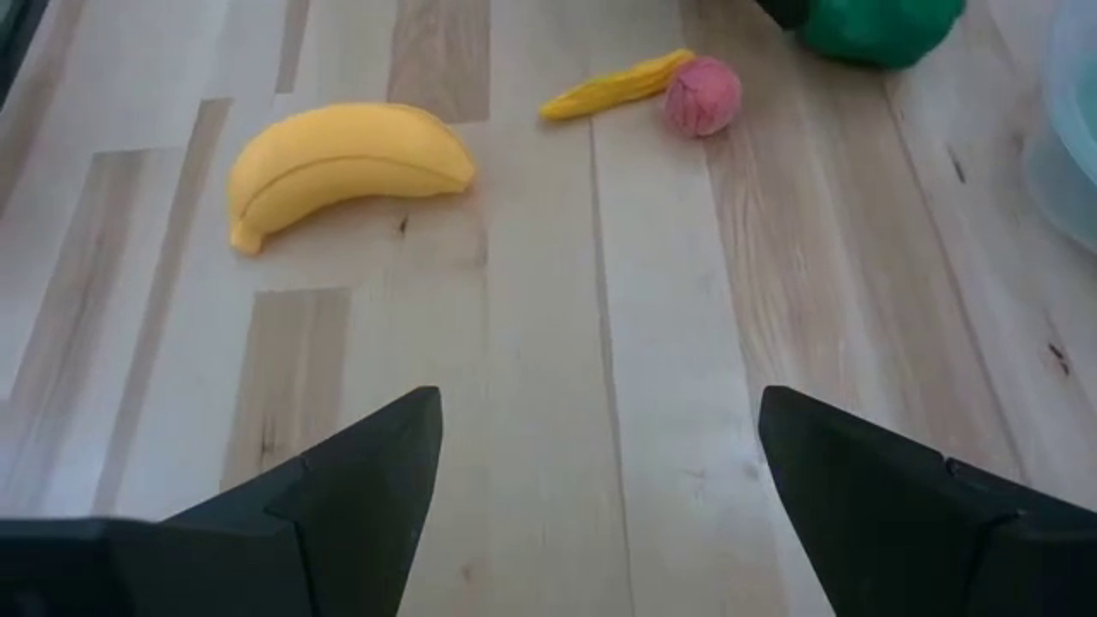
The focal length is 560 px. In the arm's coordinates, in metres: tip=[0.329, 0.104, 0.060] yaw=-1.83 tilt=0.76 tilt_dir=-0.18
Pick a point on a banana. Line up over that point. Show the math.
Banana: at (340, 153)
Spot straight below the gripper: (600, 463)
Gap right in the picture ≈ -0.090 m
Gap up in the picture ≈ 0.104 m
Picture right, in the arm's axes = (cos(yaw), sin(yaw)) = (cos(-1.83), sin(-1.83)) = (-0.256, -0.967)
Picture up, in the arm's axes = (-sin(yaw), cos(yaw)) = (0.967, -0.256)
Move = gap right × picture right + gap up × picture up = -0.090 × (-0.256, -0.967) + 0.104 × (0.967, -0.256) = (0.124, 0.060) m
Goal = tip + move = (0.329, 0.104) + (0.124, 0.060) = (0.453, 0.164) m
Length of the move = √(0.124² + 0.060²) = 0.138 m
Lined up before moving (within 0.02 m)? 0.138 ≥ 0.02, so no
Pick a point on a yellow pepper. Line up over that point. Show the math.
Yellow pepper: at (635, 84)
Spot straight below the gripper: (600, 463)
Gap right in the picture ≈ 0.019 m
Gap up in the picture ≈ 0.149 m
Picture right, in the arm's axes = (cos(yaw), sin(yaw)) = (cos(-1.83), sin(-1.83)) = (-0.256, -0.967)
Picture up, in the arm's axes = (-sin(yaw), cos(yaw)) = (0.967, -0.256)
Move = gap right × picture right + gap up × picture up = 0.019 × (-0.256, -0.967) + 0.149 × (0.967, -0.256) = (0.139, -0.057) m
Goal = tip + move = (0.329, 0.104) + (0.139, -0.057) = (0.468, 0.047) m
Length of the move = √(0.139² + (-0.057)²) = 0.150 m
Lined up before moving (within 0.02 m)? 0.150 ≥ 0.02, so no
